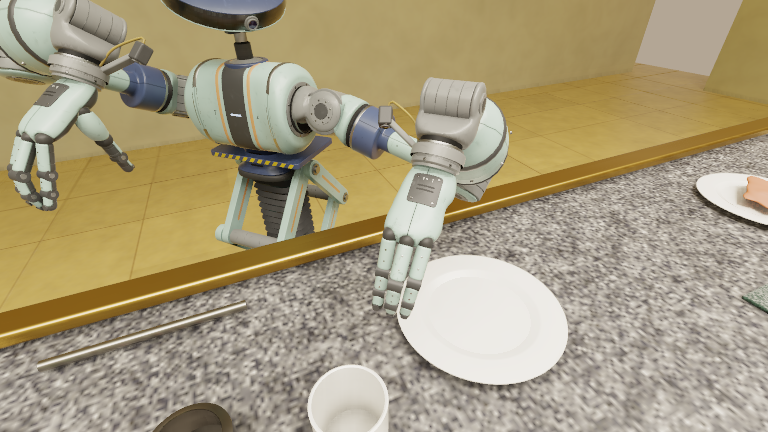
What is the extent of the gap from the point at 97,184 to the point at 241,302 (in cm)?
328.3

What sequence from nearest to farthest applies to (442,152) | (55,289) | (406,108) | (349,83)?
(442,152)
(55,289)
(349,83)
(406,108)

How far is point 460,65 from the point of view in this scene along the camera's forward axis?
466.8 centimetres

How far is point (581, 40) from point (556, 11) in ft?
2.309

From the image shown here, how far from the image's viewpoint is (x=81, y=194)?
2.939 meters

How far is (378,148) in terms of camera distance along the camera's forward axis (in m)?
0.815

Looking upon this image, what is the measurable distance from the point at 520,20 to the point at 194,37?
12.574 ft

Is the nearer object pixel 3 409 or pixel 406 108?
pixel 3 409

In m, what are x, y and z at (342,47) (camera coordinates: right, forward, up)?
(-0.453, 3.993, 1.839)

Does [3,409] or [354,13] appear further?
[354,13]

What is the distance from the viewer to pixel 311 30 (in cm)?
378.9

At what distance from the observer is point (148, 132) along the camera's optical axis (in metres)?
3.666

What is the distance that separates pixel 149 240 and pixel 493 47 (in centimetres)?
442.7

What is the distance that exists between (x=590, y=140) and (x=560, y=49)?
7.483 feet

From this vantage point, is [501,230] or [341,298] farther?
[501,230]

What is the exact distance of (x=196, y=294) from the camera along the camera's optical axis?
2.248 feet

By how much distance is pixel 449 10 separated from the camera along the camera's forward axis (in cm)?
425.7

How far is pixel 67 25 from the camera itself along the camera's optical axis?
1.548 ft

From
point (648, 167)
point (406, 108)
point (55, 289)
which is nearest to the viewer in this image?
point (648, 167)

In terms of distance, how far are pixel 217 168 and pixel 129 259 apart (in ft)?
4.126

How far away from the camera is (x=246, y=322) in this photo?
62.6 cm

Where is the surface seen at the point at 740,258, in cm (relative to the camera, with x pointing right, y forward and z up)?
(71.3, 73.2, -8.5)

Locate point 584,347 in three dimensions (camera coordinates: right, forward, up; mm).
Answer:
(311, 568, -204)
